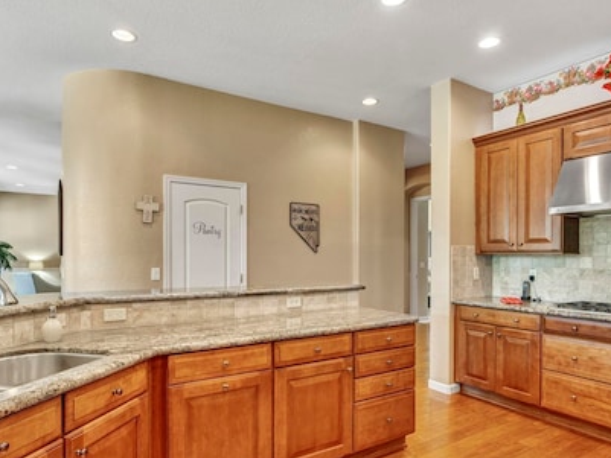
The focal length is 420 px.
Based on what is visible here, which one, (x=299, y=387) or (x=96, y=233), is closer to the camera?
(x=299, y=387)

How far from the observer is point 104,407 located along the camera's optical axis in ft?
5.13

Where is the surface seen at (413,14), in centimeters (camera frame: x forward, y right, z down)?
(295, 73, -143)

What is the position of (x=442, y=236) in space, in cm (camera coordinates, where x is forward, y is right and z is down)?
(392, 128, 8)

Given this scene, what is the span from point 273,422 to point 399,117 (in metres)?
4.01

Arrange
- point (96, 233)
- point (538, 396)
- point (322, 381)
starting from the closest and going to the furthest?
point (322, 381) → point (538, 396) → point (96, 233)

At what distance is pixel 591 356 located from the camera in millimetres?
2833

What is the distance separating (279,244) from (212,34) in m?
2.20

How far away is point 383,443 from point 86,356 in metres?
1.82

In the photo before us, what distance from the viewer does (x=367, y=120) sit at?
5.32 m

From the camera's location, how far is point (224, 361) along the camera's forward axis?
201cm

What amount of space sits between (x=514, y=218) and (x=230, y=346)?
284 cm

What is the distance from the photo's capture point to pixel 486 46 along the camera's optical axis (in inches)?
133

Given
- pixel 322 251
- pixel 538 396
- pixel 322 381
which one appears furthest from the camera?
pixel 322 251

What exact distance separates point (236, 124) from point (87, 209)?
5.51 feet

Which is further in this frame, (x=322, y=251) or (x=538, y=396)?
(x=322, y=251)

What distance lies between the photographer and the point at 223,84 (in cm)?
423

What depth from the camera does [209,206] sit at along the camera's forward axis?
432cm

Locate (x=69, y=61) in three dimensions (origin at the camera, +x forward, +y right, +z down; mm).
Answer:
(3756, -1998, -1402)

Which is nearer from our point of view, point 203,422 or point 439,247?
point 203,422

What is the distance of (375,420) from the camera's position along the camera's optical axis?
248 centimetres

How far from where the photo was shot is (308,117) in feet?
16.4

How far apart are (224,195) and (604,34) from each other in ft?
11.3
